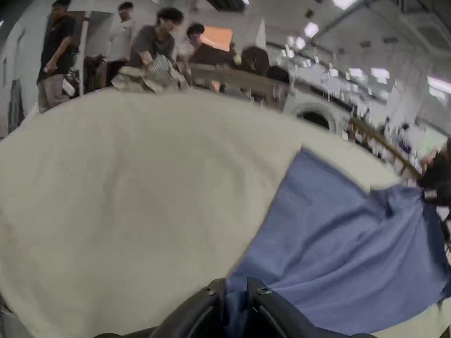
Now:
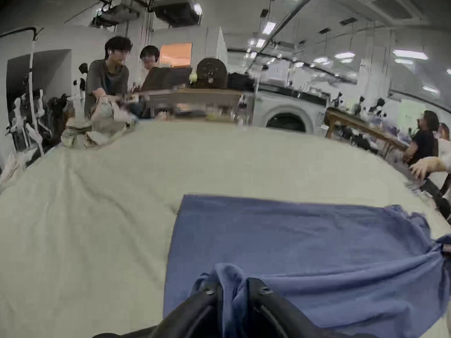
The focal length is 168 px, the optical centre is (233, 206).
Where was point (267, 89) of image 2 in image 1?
[302, 85]
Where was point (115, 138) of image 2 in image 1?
[168, 91]
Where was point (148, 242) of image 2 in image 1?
[217, 140]
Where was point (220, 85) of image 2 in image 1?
[260, 73]
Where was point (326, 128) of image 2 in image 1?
[347, 133]
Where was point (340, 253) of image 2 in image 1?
[347, 187]
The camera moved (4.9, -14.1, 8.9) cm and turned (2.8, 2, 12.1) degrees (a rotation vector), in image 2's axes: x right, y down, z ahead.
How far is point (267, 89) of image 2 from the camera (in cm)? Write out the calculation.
Match in image 1: (302, 85)
Lens distortion: too large to triangulate
Estimated depth: about 100.3 cm
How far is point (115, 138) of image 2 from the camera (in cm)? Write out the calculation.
Match in image 1: (168, 91)
Lens distortion: too large to triangulate
Estimated depth: about 49.3 cm
